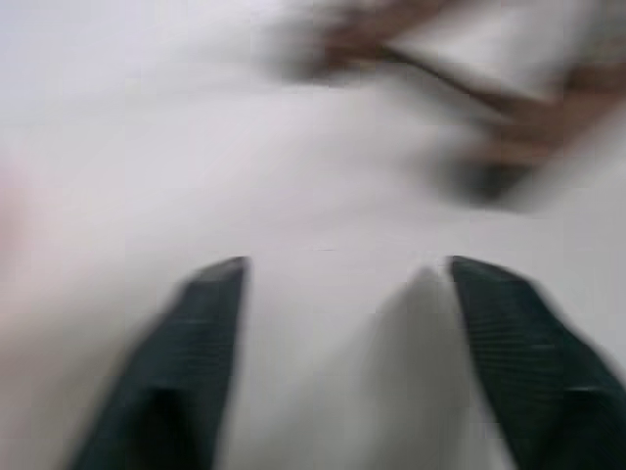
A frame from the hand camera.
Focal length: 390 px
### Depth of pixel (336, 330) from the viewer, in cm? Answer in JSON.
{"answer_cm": 10.1}

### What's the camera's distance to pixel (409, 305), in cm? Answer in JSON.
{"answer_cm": 10.5}

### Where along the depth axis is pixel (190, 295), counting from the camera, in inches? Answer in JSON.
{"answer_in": 3.0}

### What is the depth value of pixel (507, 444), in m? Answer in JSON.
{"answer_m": 0.071}

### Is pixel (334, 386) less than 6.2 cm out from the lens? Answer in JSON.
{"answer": false}

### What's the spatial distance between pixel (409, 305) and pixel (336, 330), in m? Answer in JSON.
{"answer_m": 0.021}

